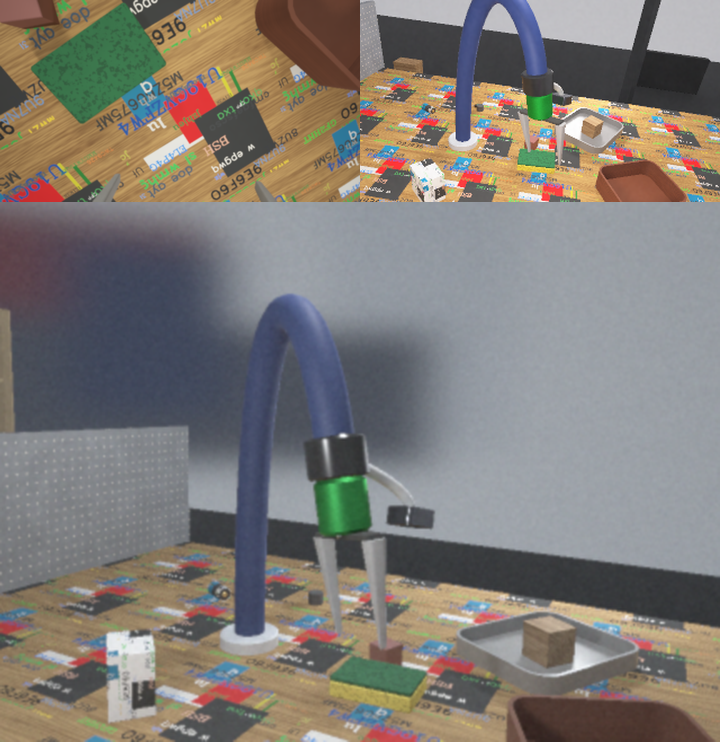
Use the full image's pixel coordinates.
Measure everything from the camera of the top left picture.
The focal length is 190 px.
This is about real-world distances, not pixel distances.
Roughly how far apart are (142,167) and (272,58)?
22.2 cm

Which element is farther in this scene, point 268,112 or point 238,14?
point 268,112

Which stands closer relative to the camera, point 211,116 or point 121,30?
point 121,30

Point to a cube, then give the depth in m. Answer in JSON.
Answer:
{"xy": [28, 13], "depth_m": 0.162}

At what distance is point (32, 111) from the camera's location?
21.0 centimetres

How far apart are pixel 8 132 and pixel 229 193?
29.2 cm

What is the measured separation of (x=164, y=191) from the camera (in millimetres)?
257

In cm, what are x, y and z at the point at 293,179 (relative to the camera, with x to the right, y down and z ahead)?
(17.4, 12.1, 28.8)

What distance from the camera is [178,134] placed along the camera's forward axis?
0.243m

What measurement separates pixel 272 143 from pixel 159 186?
17.1cm

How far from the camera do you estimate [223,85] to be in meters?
0.239

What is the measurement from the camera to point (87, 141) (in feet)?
0.744

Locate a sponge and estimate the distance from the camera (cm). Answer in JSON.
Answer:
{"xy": [100, 64], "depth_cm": 18.6}

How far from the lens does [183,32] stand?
0.717 feet

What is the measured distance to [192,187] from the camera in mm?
263

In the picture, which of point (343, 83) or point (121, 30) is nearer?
point (121, 30)

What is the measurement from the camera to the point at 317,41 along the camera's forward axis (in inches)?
7.34

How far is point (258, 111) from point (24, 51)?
284 mm

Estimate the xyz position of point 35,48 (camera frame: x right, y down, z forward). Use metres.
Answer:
(-0.153, -0.056, 0.198)
